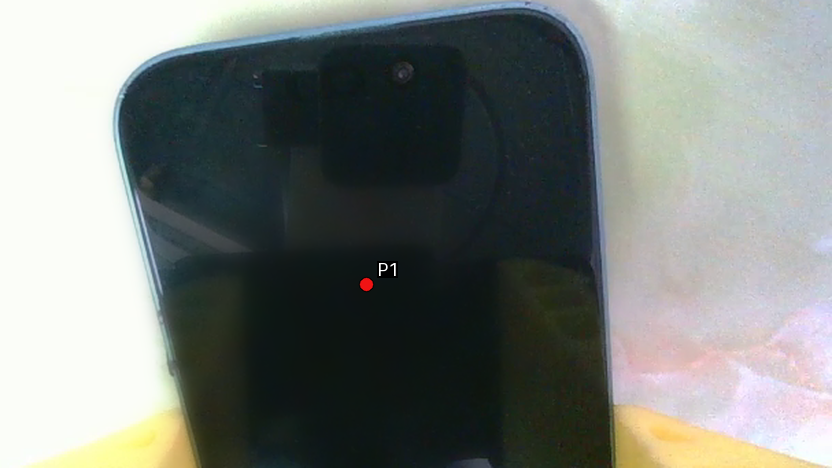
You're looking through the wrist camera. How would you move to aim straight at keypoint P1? Adjust 0.7 centimeters left and 2.8 centimeters up.
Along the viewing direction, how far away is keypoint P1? About 8.6 centimeters from the camera.
